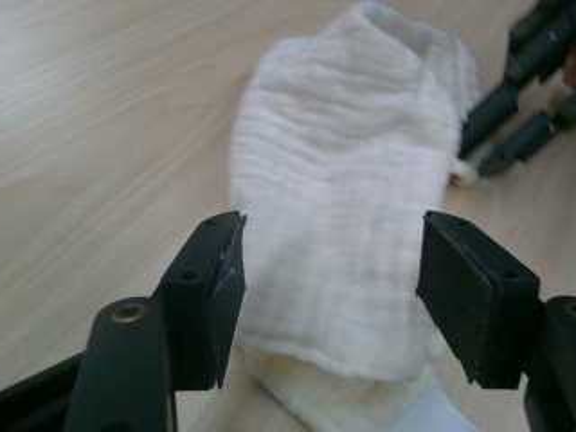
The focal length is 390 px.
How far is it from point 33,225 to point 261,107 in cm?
12.1

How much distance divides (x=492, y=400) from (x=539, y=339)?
0.364 ft

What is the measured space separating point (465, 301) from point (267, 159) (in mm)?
133

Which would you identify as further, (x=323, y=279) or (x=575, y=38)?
(x=575, y=38)

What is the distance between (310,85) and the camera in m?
0.217

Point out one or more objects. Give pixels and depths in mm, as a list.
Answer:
- fabric (346, 207): 184 mm

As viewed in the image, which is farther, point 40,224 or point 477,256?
point 40,224

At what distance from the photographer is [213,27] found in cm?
25.8

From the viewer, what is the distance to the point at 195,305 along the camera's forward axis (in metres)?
0.070

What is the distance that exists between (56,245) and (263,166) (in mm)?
95

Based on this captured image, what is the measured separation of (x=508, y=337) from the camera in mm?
70

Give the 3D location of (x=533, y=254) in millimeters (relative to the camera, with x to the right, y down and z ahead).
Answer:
(129, 20, 201)

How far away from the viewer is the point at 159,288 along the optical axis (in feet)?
0.233

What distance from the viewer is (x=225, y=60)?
9.54 inches

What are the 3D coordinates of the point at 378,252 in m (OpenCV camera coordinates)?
(0.040, 0.016, 0.172)

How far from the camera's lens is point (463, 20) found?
325 mm

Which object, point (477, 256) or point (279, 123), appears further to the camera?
point (279, 123)

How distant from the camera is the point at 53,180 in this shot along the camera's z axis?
0.176 m
